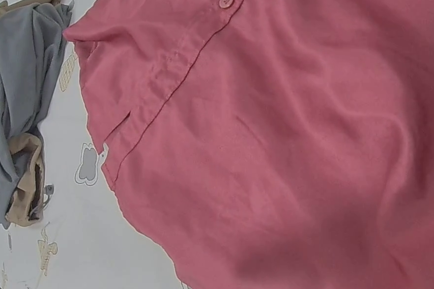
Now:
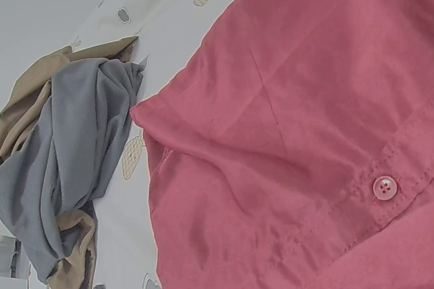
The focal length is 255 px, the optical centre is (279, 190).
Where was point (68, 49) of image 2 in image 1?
[4, 3]
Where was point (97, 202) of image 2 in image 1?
[41, 123]
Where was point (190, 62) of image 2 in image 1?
out of view
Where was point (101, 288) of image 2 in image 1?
[50, 187]
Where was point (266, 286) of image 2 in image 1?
[157, 89]
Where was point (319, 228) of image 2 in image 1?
[188, 38]
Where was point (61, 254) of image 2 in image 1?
[14, 176]
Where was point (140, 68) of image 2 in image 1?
[69, 8]
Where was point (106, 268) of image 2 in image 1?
[52, 169]
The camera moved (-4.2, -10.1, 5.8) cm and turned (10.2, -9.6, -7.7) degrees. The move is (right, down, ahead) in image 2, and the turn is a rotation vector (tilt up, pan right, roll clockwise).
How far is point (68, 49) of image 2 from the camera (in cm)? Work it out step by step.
Match in image 1: (4, 3)
Lens distortion: too large to triangulate
Depth by eye ~ 30.1 cm
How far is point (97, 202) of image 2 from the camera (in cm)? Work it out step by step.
Match in image 1: (41, 123)
Lens distortion: too large to triangulate
Depth by eye ~ 30.2 cm
